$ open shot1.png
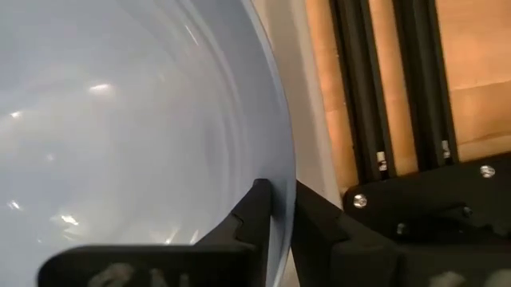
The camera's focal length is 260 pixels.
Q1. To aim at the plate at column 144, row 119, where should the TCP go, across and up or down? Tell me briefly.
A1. 7.3 cm left and 1.7 cm up, roughly.

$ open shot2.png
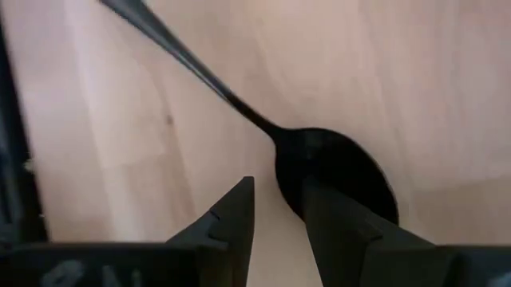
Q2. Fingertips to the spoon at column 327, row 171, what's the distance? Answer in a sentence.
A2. Distance is 2.3 cm.

